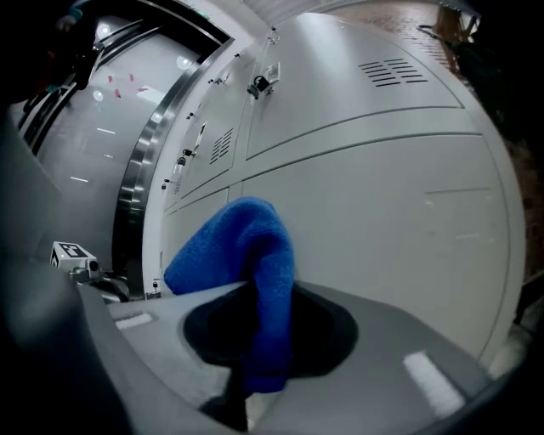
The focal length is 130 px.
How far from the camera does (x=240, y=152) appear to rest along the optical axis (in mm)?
190

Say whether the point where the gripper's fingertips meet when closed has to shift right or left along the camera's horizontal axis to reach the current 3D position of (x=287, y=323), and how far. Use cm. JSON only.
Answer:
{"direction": "right", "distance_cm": 1.8}

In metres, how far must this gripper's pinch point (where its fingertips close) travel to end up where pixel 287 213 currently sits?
0.062

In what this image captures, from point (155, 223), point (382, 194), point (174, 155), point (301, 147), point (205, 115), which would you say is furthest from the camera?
point (174, 155)

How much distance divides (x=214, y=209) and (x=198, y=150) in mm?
262

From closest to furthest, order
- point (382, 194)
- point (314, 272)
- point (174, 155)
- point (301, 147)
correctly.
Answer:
point (382, 194) < point (314, 272) < point (301, 147) < point (174, 155)

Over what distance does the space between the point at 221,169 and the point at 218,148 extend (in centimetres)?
7.0

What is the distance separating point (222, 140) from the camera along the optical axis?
9.51 inches

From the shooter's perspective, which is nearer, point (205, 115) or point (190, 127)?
point (205, 115)

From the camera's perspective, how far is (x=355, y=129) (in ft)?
0.299

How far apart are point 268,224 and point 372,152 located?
0.104 meters

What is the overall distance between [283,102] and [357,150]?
0.140 meters

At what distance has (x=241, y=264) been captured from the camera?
96 millimetres

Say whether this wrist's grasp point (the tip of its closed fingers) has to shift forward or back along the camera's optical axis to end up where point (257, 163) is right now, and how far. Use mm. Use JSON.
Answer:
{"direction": "forward", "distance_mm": 52}

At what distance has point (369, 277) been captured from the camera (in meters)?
0.075

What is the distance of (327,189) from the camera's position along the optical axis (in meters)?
0.104

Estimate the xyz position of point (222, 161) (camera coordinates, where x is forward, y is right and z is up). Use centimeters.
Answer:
(22.1, -9.4, 10.3)

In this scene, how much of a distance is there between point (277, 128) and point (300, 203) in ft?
0.358

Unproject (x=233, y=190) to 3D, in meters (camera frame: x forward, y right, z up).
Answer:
(0.181, -0.057, 0.037)

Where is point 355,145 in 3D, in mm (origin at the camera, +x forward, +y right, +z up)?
(92, 72, 61)

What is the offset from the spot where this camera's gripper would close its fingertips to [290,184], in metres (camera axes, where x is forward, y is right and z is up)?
(0.019, 0.025, 0.085)

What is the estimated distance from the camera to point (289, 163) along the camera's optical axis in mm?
130

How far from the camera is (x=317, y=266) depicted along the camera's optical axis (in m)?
0.099

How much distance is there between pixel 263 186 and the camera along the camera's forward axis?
146 millimetres

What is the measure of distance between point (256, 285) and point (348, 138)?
146 mm

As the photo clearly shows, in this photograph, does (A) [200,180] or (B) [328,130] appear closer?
(B) [328,130]

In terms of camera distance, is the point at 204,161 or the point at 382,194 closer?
the point at 382,194
